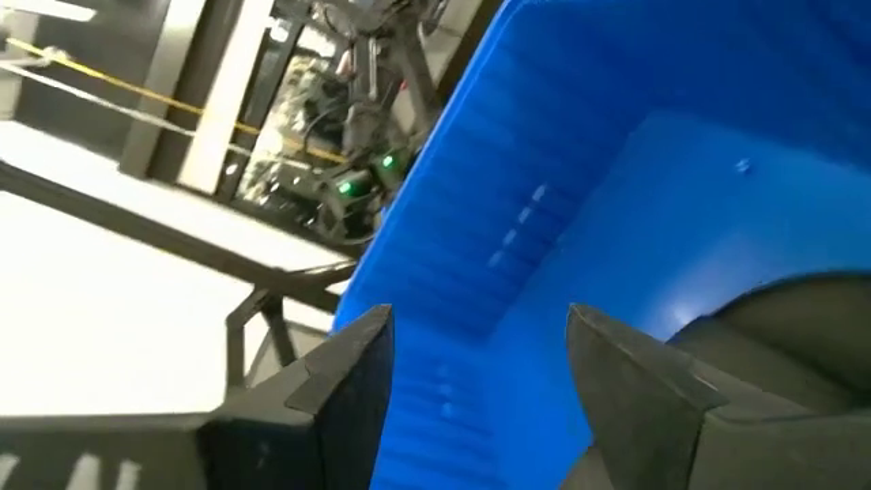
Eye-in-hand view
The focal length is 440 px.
What's the left-right separation from the fingertips to the bin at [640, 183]?
A. left: 193 mm B. right: 193 mm
Answer: B.
How far in front of the end effector tip, along its axis, is the bin?
A. 362 mm B. 97 mm C. 187 mm D. 700 mm
Answer: A.
